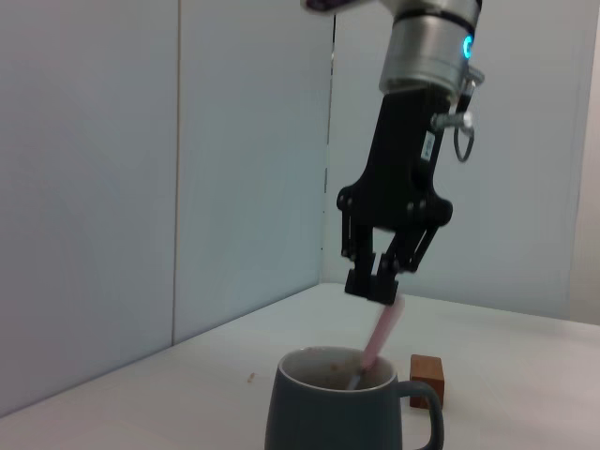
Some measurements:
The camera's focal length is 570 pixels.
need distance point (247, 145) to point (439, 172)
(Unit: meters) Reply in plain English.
Close to 0.341m.

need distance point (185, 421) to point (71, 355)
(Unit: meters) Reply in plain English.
Close to 0.130m.

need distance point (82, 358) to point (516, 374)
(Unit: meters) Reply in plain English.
Close to 0.446m.

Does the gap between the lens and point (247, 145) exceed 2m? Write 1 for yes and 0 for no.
0

